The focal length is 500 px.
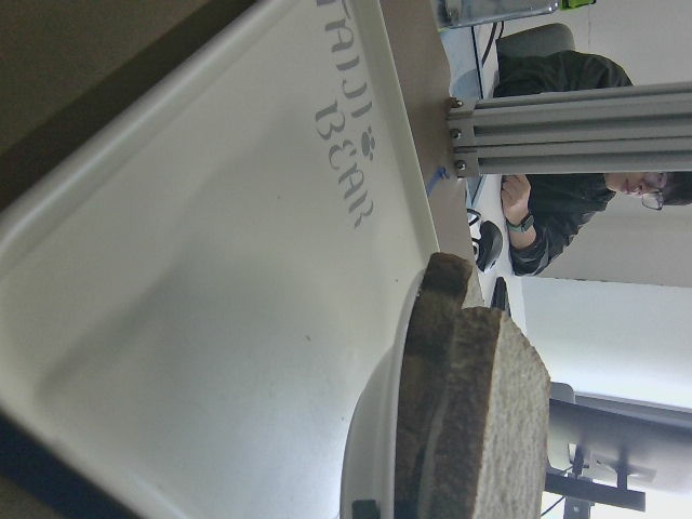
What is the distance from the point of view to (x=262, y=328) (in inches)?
8.84

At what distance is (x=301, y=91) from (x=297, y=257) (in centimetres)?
8.1

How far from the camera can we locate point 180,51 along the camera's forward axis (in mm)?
175

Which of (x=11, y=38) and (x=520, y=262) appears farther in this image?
(x=520, y=262)

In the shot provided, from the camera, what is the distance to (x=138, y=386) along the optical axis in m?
0.17

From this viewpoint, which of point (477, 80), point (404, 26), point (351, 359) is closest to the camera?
point (351, 359)

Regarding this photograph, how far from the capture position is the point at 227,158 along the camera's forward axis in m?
0.20

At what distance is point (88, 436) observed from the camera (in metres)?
0.14

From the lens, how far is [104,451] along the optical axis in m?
0.15

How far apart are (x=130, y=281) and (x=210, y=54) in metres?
0.08

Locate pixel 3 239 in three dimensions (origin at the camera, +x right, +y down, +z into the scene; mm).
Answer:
(-80, -5, 118)

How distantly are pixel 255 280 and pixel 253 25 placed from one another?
0.10m

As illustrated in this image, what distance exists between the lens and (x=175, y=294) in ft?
0.58

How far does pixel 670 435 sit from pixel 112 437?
1037 millimetres

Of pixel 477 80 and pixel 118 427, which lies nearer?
pixel 118 427

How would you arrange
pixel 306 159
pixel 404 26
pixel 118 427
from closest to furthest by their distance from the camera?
1. pixel 118 427
2. pixel 306 159
3. pixel 404 26

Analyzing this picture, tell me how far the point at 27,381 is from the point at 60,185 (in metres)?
0.05

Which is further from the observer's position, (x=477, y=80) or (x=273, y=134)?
(x=477, y=80)

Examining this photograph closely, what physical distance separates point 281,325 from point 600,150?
1.030 ft

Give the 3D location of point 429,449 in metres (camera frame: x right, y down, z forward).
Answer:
(0.023, 0.052, 0.139)

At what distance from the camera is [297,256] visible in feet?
0.81

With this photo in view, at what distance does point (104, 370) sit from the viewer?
0.504 ft

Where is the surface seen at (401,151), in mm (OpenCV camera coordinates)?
(38, -76, 347)
